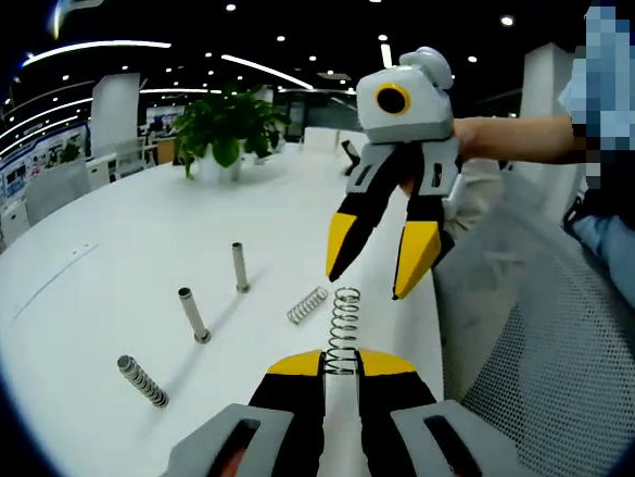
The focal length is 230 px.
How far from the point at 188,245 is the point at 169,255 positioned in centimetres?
4.0

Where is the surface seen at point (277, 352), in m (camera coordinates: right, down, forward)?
(-0.038, 0.103, 0.189)

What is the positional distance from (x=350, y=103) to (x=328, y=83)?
0.958 metres

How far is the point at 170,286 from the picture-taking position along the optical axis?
0.247 m

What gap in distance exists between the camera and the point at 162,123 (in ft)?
13.840

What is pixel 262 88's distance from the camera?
567 millimetres

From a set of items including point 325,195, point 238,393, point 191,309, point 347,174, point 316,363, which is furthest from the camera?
point 347,174

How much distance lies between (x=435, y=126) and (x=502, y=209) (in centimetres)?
18.4

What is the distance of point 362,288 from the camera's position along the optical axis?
278mm

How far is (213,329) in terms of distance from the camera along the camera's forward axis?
202 millimetres

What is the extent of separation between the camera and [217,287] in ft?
0.849

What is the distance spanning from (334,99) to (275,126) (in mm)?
5476

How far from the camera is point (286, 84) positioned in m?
5.259

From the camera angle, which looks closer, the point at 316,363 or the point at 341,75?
the point at 316,363

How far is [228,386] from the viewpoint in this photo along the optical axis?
0.151 meters

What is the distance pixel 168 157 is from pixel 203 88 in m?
2.709

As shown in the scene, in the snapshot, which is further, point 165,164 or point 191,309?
point 165,164

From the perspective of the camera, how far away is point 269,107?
0.554m

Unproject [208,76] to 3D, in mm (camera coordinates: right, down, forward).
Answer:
(-2920, -4196, 4409)

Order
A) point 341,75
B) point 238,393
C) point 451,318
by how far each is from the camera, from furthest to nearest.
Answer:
point 341,75 → point 451,318 → point 238,393

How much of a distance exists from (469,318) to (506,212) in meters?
0.148

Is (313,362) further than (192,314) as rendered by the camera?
No

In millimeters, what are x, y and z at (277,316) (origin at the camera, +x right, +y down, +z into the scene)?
(-43, 81, 228)
